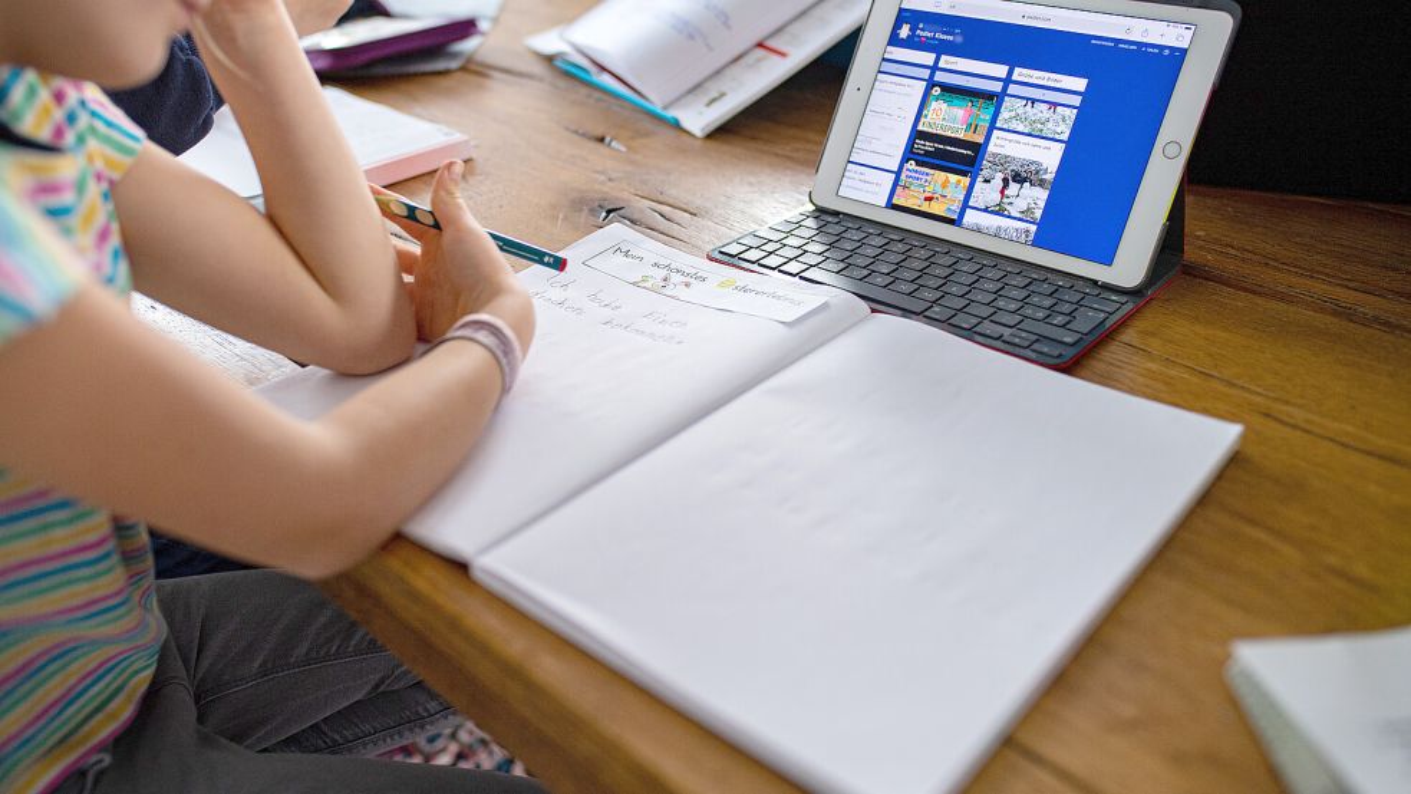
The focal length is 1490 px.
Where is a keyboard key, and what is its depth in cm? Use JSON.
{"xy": [867, 290], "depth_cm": 84.5}
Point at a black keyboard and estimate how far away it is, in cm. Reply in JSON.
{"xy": [939, 283], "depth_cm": 84.8}
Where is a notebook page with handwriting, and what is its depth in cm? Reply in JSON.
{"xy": [607, 375], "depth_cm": 74.9}
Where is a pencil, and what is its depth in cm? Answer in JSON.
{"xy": [495, 236], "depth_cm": 82.8}
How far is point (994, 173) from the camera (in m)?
0.88
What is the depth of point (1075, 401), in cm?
71.8
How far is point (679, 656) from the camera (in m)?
0.58
